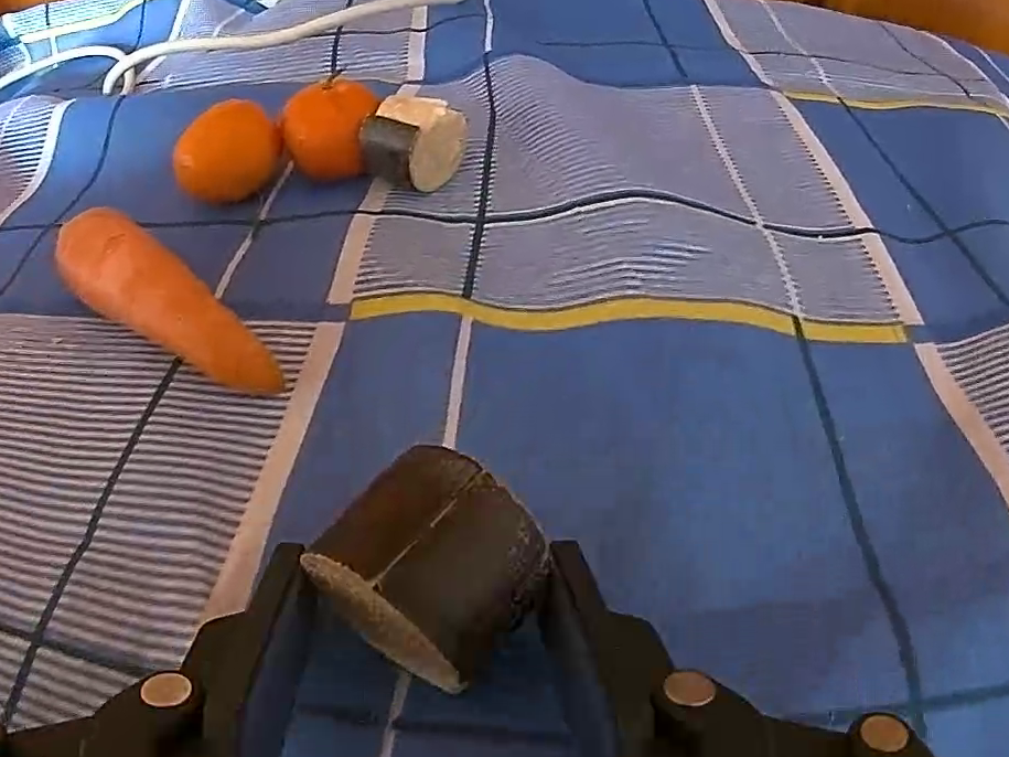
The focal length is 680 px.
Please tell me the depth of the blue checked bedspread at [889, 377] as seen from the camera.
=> 147 mm
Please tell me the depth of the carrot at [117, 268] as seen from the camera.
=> 173 mm
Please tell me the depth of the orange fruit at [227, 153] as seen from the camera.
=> 218 mm
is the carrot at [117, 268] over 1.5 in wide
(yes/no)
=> no
